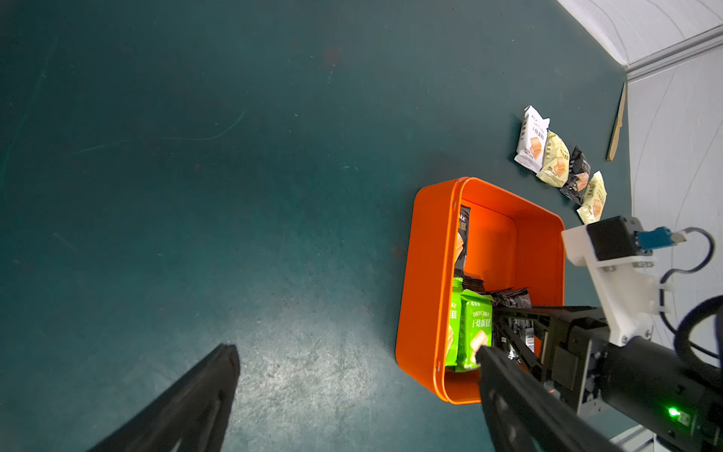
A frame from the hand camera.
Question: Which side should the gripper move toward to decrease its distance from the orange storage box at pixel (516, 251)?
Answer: right

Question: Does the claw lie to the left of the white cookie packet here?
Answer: yes

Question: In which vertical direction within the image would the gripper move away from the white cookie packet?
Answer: down

